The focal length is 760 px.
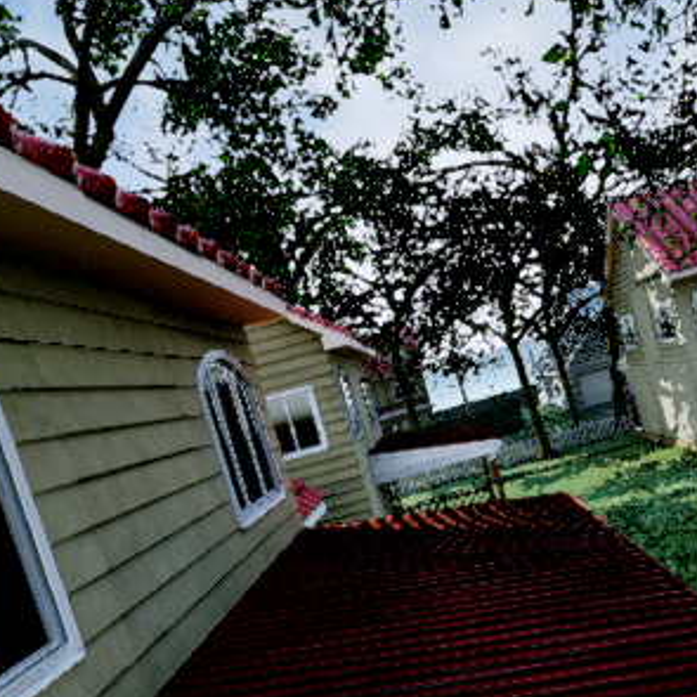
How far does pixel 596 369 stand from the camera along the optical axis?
51151 mm

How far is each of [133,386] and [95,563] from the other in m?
1.56

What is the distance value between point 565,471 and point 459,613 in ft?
85.4

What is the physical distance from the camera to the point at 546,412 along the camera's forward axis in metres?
58.3

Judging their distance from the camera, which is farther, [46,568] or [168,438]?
[168,438]

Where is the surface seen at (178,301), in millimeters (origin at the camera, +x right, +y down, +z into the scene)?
(-1344, -331, 6808)

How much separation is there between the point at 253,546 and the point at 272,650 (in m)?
2.19

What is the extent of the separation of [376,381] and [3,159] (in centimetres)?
5442

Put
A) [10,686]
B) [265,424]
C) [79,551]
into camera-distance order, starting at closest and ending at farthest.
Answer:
[10,686] < [79,551] < [265,424]

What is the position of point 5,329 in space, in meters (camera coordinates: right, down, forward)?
(-1.61, -0.04, 4.12)

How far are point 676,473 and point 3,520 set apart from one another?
74.6 feet

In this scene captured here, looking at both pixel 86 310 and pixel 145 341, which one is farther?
pixel 145 341

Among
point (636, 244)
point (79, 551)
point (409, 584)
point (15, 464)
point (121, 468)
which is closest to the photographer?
point (15, 464)

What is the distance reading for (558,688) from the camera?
3312 millimetres

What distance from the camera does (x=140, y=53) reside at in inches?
1359

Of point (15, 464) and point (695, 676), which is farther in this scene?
point (15, 464)

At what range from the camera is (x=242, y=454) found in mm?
7718

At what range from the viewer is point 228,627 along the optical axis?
17.7 feet

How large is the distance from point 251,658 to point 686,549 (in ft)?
43.0

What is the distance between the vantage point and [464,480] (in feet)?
115

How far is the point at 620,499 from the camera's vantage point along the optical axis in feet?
70.2

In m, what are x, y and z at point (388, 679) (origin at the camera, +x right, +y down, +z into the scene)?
(0.21, 1.77, 3.85)

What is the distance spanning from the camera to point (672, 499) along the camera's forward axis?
19449 mm
